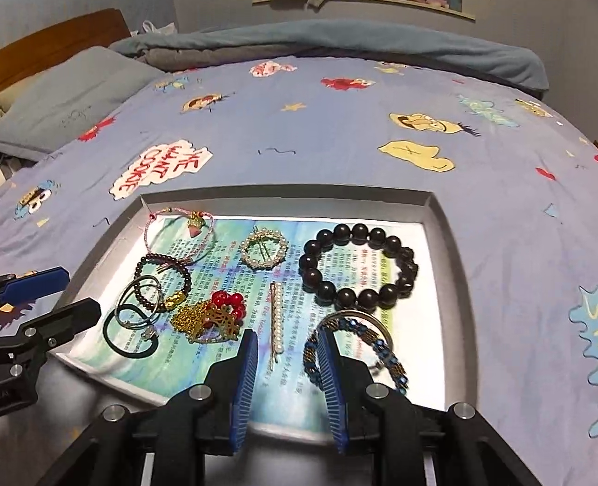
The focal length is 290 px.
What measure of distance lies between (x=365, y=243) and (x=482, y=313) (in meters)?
0.11

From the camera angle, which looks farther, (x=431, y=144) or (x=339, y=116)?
(x=339, y=116)

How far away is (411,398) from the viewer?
138 millimetres

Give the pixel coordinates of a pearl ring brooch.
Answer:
(265, 248)

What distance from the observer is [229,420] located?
6.5cm

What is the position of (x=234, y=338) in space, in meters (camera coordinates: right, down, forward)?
(-0.043, 0.063, 0.179)

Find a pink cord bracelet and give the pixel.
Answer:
[180,234]

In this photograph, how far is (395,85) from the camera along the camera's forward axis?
0.60 m

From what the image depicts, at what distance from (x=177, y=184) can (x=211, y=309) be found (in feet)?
0.71

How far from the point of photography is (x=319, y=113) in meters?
0.46

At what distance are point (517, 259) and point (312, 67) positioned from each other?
798 mm

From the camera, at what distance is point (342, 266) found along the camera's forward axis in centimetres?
21.5

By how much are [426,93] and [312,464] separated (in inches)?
27.86

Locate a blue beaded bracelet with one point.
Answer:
(387, 360)

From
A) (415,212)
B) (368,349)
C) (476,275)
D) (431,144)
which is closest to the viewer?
(368,349)

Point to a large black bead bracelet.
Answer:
[357, 266]

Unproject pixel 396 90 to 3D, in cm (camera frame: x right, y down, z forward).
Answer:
(22.7, -35.6, 57.0)

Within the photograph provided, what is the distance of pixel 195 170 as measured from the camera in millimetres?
360

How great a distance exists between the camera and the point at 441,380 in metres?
0.14

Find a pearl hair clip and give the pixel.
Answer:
(275, 322)

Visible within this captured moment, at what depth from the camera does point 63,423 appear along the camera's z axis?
0.416 feet

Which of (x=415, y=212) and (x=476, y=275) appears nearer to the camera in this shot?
(x=476, y=275)
